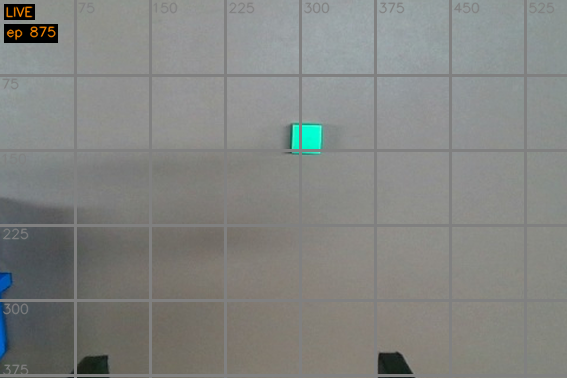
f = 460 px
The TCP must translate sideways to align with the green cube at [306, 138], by 54mm right.
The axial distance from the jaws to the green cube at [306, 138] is 414mm.
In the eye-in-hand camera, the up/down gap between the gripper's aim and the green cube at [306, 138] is 83mm up.
